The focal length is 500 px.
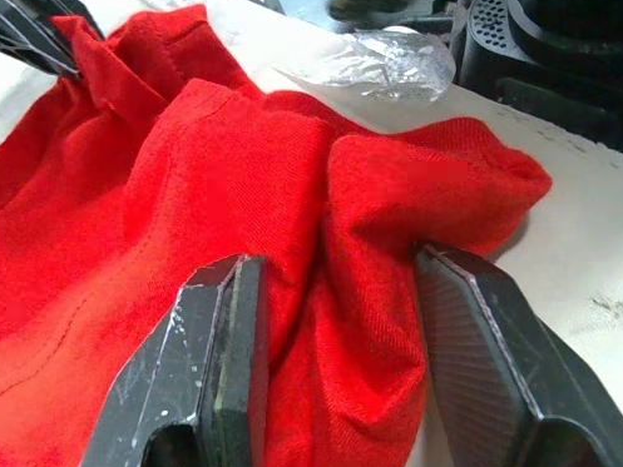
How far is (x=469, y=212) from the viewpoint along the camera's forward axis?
9.3cm

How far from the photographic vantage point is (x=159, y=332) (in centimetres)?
6.6

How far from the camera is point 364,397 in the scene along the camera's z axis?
82 mm

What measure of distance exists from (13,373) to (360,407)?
0.087 meters

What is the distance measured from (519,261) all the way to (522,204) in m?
0.012

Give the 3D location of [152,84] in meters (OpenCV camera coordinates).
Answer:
(-0.050, -0.047, 0.154)

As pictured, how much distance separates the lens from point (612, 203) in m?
0.105

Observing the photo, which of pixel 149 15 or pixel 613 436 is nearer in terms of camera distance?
pixel 613 436

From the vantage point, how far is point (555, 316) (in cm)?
9.6

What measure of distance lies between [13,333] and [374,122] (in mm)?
117

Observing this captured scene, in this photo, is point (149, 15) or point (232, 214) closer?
point (232, 214)

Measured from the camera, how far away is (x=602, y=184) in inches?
4.27

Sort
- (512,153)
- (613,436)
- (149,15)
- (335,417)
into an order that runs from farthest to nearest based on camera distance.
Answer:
(149,15) > (512,153) > (335,417) > (613,436)

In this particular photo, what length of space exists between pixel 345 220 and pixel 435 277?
19 mm

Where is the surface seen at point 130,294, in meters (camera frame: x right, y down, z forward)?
(-0.040, 0.014, 0.107)

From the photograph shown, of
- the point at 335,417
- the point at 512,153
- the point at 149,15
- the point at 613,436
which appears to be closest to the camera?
the point at 613,436

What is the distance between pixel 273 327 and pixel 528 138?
0.079 meters

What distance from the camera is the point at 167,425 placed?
5.5 centimetres

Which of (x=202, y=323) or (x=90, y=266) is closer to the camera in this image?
(x=202, y=323)

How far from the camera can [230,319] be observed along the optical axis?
69 mm

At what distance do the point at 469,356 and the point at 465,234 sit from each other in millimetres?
33

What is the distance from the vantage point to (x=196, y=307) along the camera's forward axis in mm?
70

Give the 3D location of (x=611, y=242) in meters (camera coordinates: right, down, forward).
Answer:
(0.060, 0.002, 0.101)
